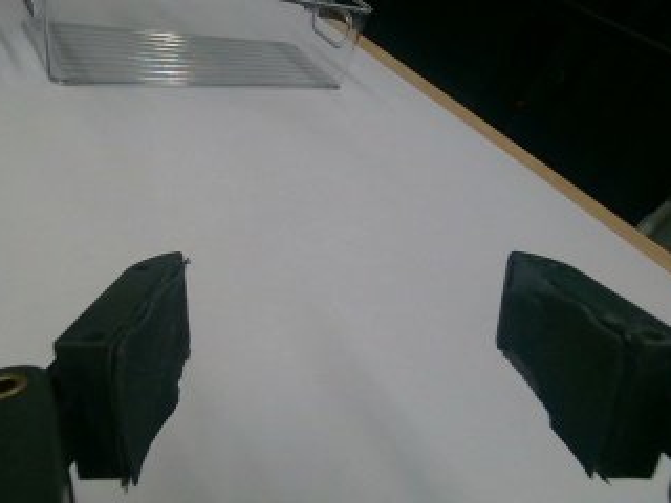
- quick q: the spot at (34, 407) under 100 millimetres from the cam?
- yes
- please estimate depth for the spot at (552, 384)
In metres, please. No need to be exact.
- around 0.08 metres
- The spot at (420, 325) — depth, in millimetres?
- around 237 millimetres
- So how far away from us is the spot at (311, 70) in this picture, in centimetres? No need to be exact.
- around 44 centimetres
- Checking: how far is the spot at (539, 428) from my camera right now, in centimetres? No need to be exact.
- around 21 centimetres
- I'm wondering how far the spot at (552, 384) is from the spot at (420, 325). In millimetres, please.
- around 153 millimetres
